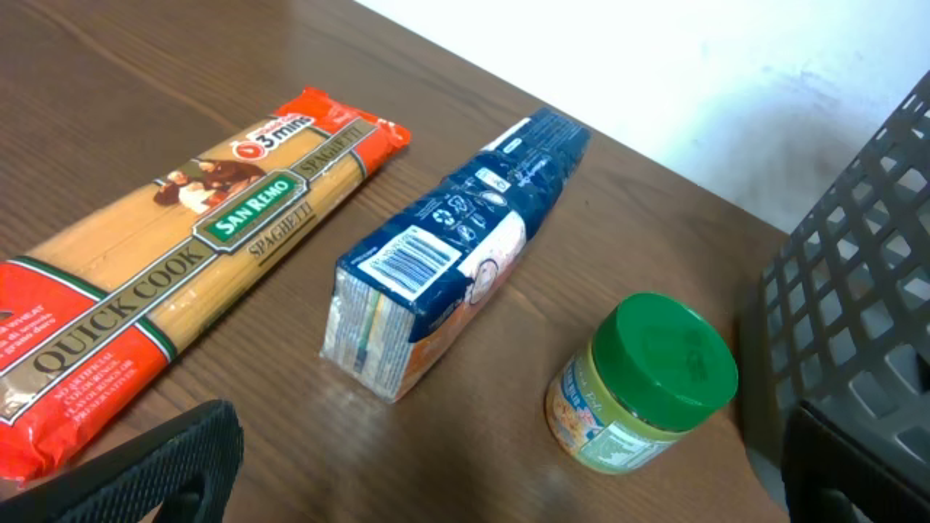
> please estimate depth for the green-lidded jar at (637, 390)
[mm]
215 millimeters
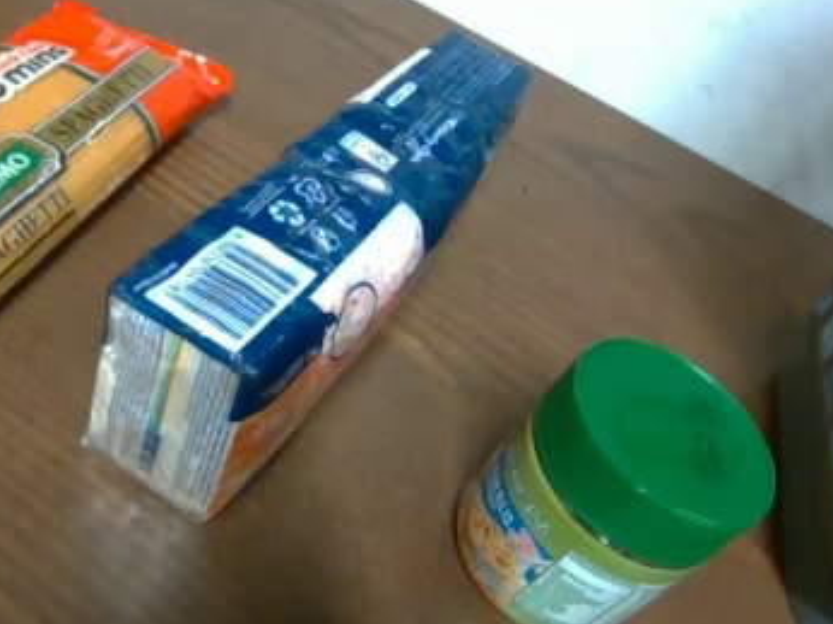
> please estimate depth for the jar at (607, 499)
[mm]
215 millimeters
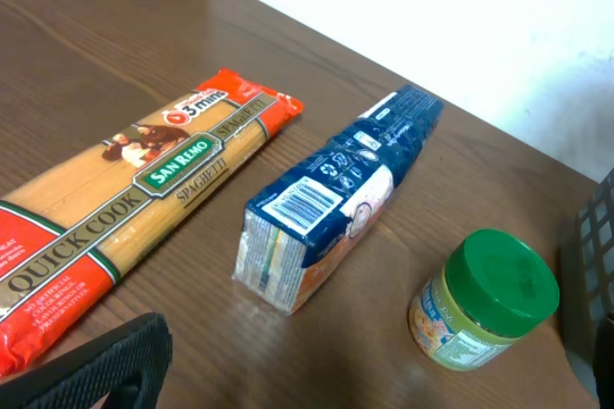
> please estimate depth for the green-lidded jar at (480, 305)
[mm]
215 millimeters
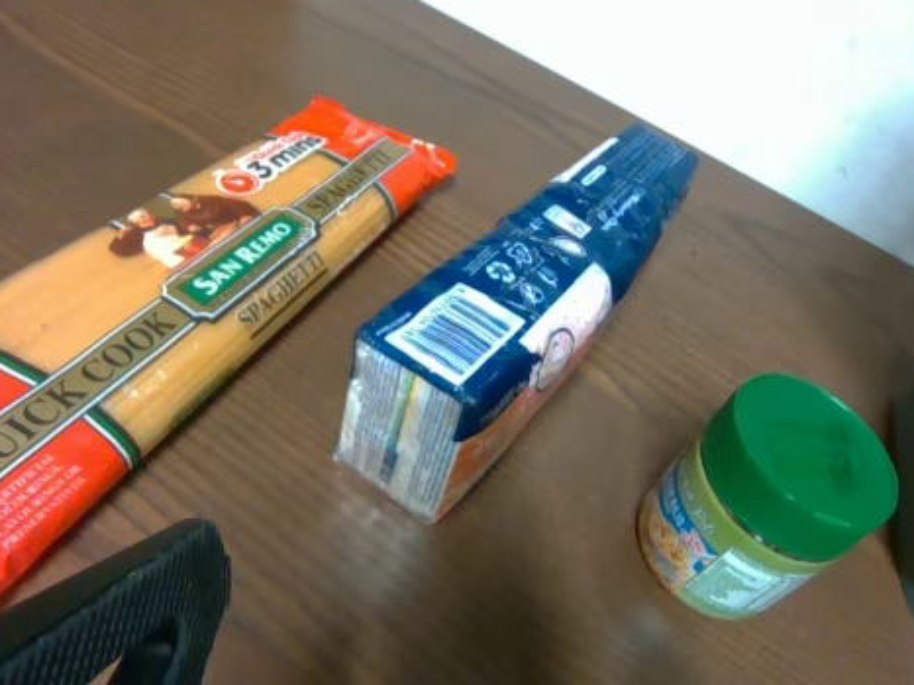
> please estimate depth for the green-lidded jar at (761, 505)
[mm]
215 millimeters
